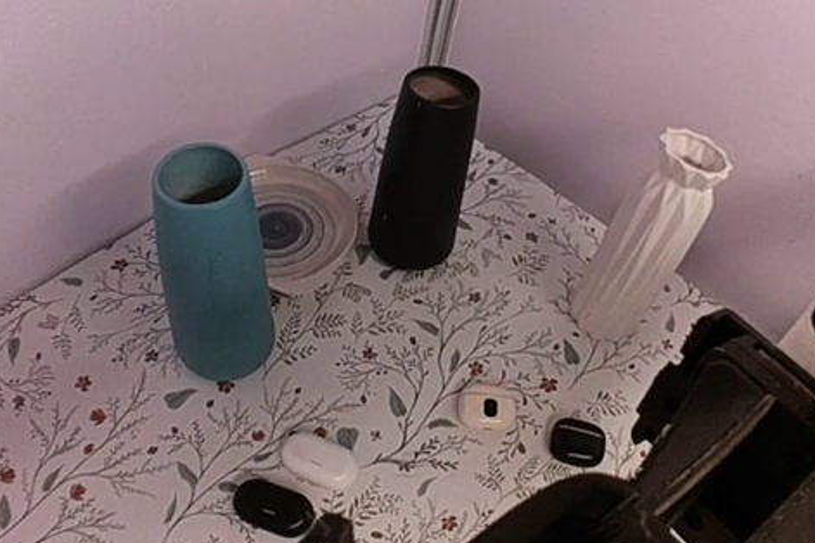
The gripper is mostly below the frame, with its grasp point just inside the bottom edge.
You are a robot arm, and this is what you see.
Q1. Quick one: fingertip distance to the teal vase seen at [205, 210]?
A1. 0.330m

